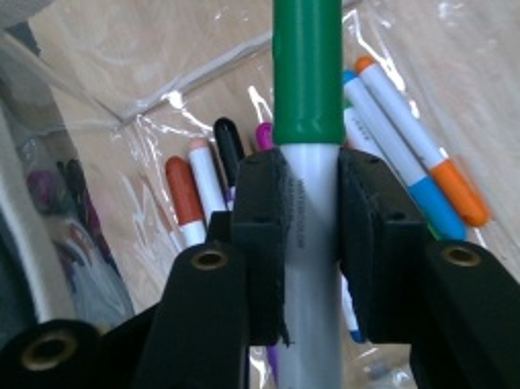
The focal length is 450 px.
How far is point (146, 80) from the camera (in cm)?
32.3
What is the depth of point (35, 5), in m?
0.168
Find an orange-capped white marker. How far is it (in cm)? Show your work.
Position in the image: (463, 197)
Opposite edges: (357, 59), (483, 223)
Span in the image = √((483 - 357)² + (223 - 59)²) = 207 px
True span ≈ 13.4 cm
Depth = focal length × true span / span in the image = 450 × 13.4 / 207 = 29.1 cm
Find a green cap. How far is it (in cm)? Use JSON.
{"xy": [310, 35], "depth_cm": 10.8}
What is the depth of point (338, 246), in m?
0.105
